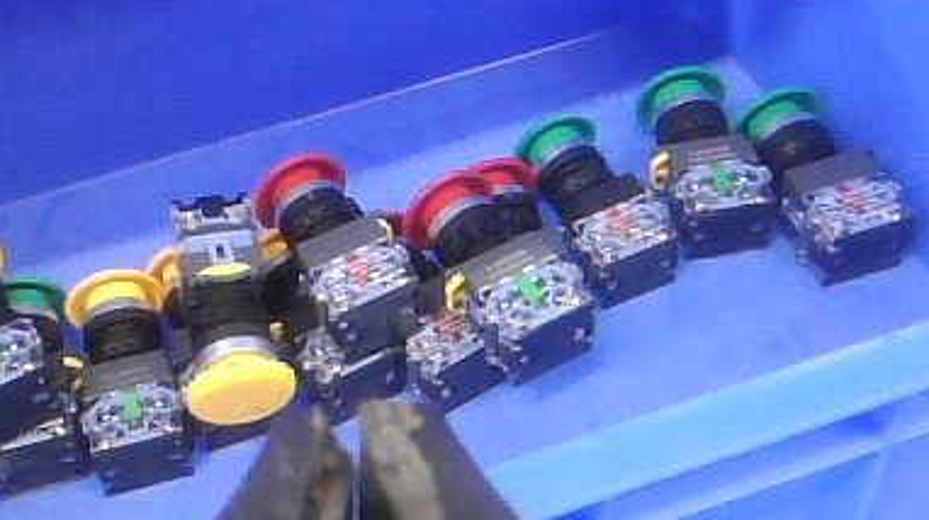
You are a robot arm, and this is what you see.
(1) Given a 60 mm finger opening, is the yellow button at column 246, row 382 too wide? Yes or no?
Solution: No.
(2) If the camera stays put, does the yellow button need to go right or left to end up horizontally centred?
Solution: Right.
